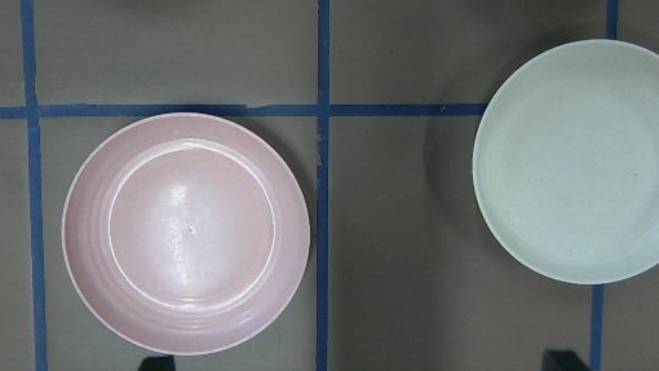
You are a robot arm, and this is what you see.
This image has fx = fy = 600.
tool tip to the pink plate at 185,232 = 368 mm
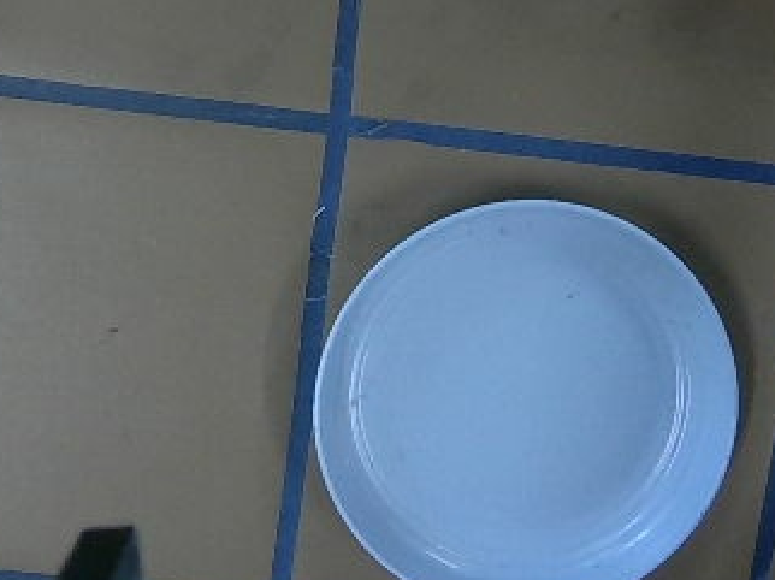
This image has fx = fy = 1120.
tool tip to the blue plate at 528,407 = 388 mm
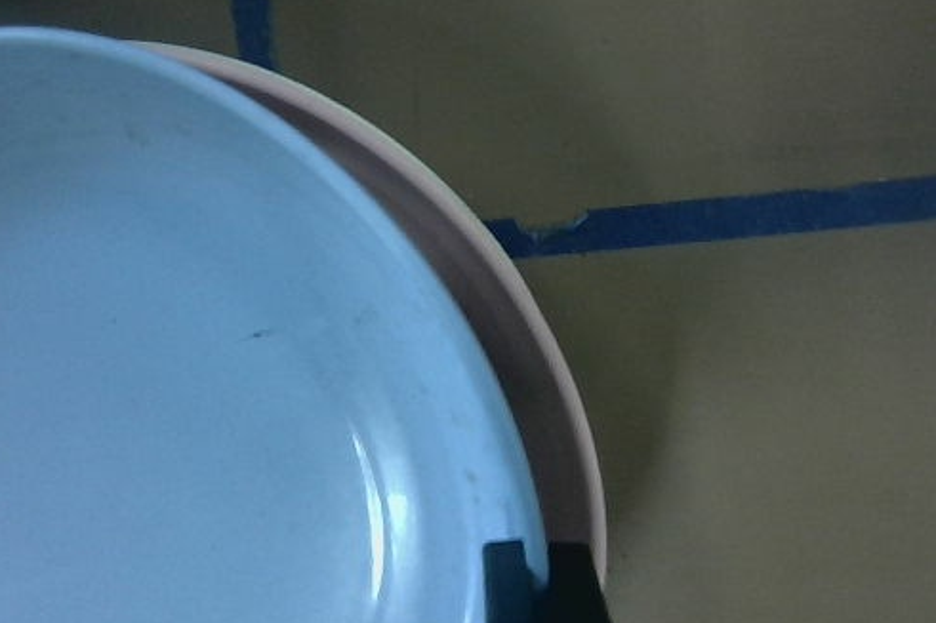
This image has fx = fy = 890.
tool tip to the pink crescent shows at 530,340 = 57 mm
